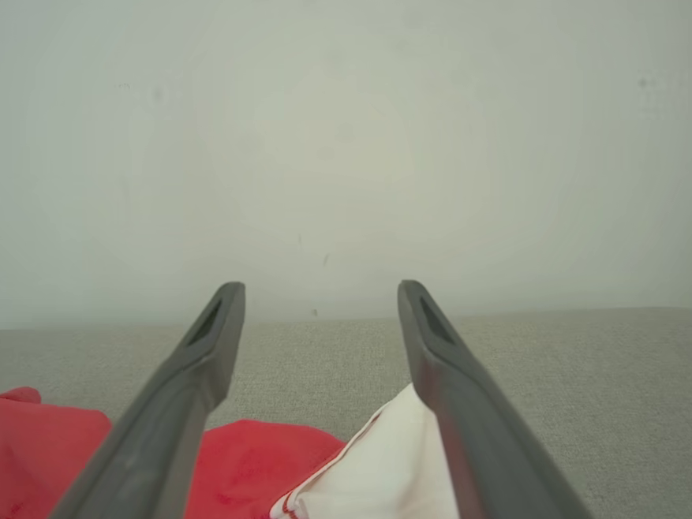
Looking at the point at (x=37, y=207) and the point at (x=301, y=132), the camera sits closer to the point at (x=301, y=132).
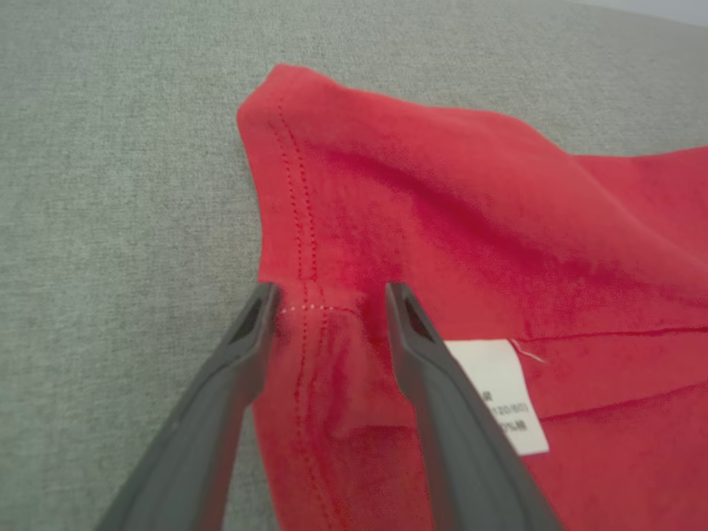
Looking at the point at (x=490, y=68) and the point at (x=176, y=220), the camera sits closer to the point at (x=176, y=220).
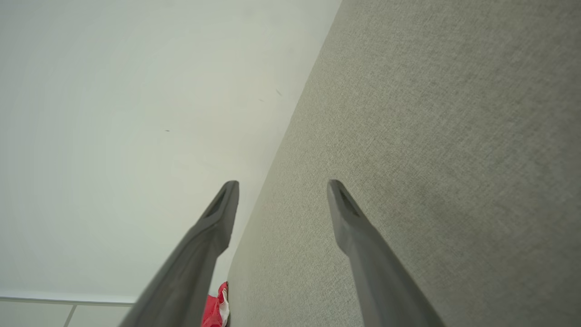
Looking at the point at (x=135, y=237) and the point at (x=61, y=129), the camera sits closer to the point at (x=61, y=129).
